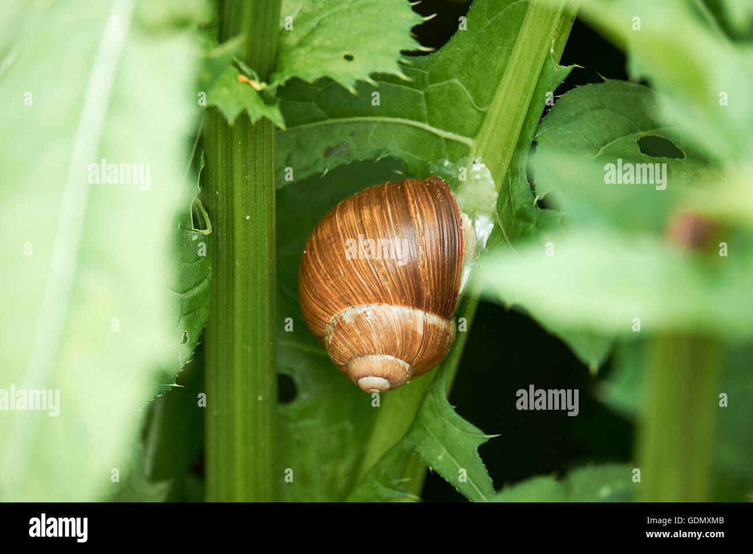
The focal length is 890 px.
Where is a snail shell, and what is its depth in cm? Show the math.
Pixel: (386, 281)
Edges: (363, 390), (406, 180)
Size in the image = √((406 − 363)² + (390 − 180)²) = 214 px
Physical size ≈ 3.8 cm
Distance from the camera = focal length × physical size / size in the image = 890 × 3.8 / 214 = 15.8 cm
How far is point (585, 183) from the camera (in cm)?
9.5
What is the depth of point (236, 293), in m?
0.146
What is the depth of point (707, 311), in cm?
8.8
